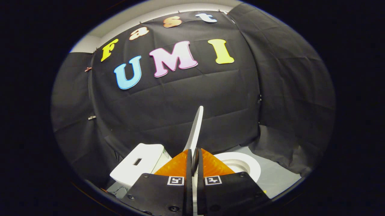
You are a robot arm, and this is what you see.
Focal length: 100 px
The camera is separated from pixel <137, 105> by 725 mm.
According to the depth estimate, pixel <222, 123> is 788 mm from the camera.
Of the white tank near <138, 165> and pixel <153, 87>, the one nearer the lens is the white tank near <138, 165>.
